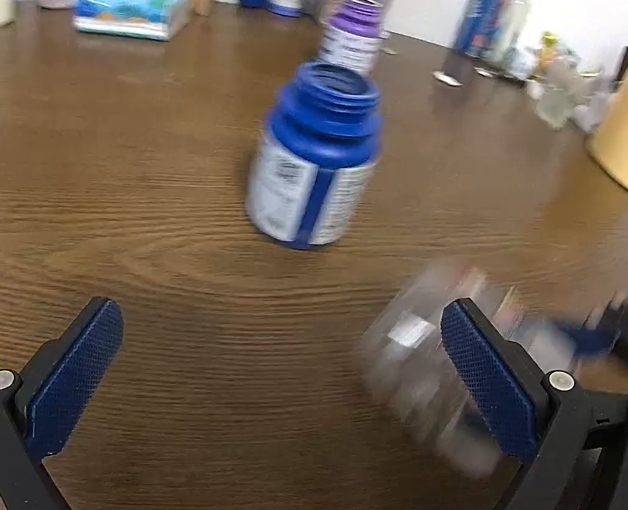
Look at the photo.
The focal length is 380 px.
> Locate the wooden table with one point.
(38, 193)
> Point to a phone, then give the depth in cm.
I can't answer that: there isn't a phone in the photo.
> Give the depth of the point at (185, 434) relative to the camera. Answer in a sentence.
From the lens, the point at (185, 434) is about 14.8 cm away.
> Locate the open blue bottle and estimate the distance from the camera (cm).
(314, 162), 18.1 cm
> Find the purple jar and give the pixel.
(352, 41)
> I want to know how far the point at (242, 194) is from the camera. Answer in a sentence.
Seen from the camera, the point at (242, 194) lies at a depth of 25.1 cm.
